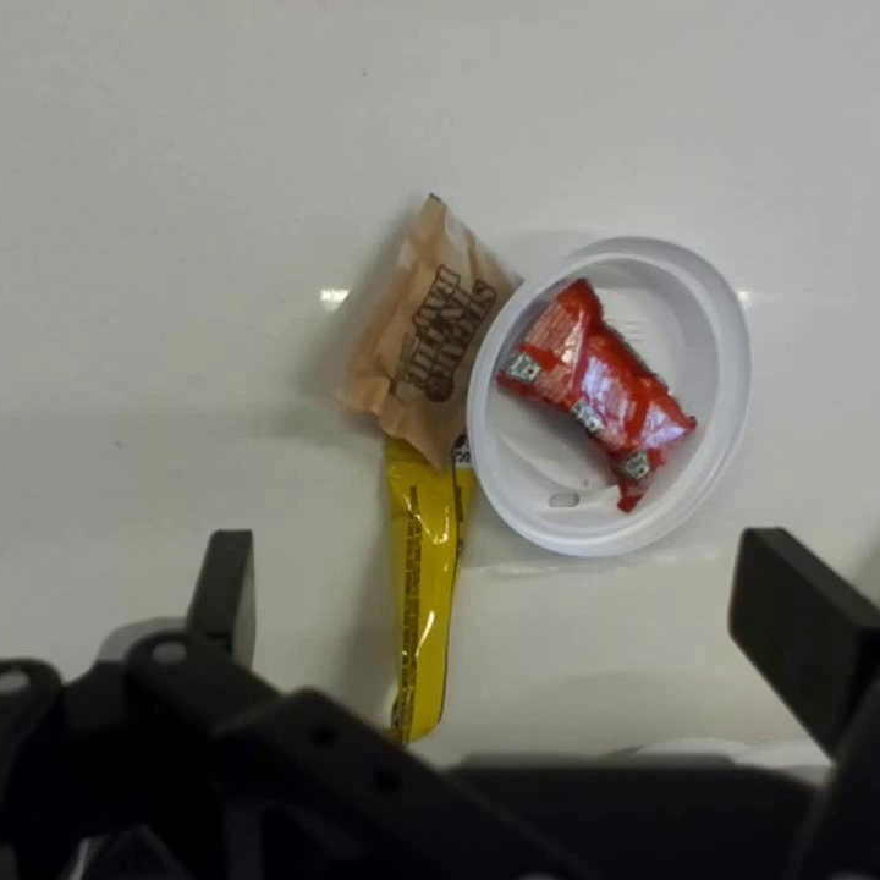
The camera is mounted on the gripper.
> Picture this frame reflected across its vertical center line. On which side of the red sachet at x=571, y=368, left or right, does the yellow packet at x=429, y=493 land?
right
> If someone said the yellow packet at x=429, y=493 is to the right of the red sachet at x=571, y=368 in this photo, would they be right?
no
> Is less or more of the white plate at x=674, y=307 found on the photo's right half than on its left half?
more
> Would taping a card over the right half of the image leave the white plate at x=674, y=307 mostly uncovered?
no
